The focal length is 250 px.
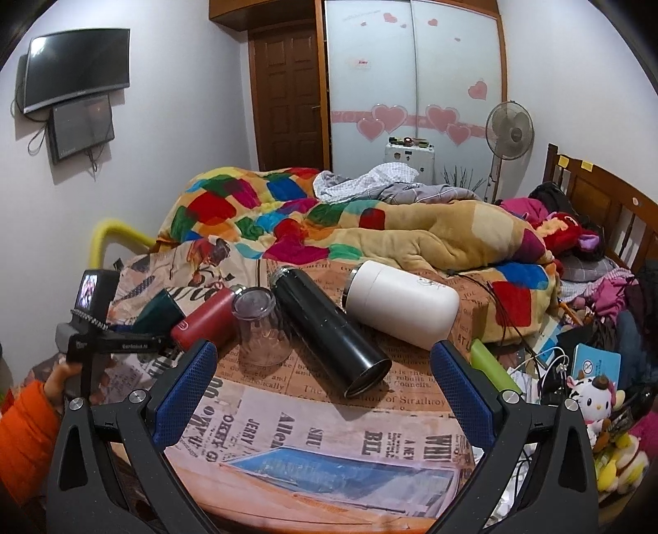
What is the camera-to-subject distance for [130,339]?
0.765ft

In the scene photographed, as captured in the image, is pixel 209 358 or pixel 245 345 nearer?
pixel 209 358

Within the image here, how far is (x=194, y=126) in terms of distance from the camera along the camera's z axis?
5.419 ft

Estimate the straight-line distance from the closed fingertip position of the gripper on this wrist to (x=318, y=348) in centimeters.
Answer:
14.8

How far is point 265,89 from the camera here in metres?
2.202

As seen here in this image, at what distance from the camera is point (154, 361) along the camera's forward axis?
0.309 m

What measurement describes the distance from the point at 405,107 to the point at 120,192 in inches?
82.57

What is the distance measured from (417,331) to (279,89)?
111.56 inches

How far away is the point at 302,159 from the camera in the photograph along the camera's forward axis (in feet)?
8.589

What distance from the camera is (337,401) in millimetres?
260

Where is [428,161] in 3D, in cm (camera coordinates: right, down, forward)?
(74.7, -77.1, 154.3)

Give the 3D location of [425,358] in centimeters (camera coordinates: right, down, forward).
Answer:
(13.3, 11.1, 29.1)

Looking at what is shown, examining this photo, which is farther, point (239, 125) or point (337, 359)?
point (239, 125)

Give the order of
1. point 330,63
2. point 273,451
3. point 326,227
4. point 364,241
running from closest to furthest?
point 273,451
point 364,241
point 326,227
point 330,63

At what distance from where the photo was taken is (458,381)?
85 mm

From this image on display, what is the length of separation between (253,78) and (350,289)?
9.528ft

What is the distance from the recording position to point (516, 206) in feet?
3.218

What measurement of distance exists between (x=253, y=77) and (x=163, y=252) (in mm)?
2442

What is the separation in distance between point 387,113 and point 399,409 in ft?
6.816

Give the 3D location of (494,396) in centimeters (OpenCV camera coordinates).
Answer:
(6.3, 4.5, 6.8)

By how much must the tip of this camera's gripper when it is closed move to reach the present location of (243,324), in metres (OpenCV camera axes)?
(-0.088, 0.022, 0.140)

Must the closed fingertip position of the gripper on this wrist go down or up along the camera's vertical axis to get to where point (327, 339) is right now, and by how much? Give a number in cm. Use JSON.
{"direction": "down", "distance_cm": 3.6}

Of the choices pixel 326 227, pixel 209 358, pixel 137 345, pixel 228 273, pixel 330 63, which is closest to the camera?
pixel 209 358

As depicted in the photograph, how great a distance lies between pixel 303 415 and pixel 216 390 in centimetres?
11.5

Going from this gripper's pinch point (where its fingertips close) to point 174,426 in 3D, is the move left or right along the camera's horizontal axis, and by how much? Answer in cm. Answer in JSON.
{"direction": "left", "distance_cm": 5.5}

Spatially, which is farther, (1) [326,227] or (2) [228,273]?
(1) [326,227]

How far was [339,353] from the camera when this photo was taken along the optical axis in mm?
250
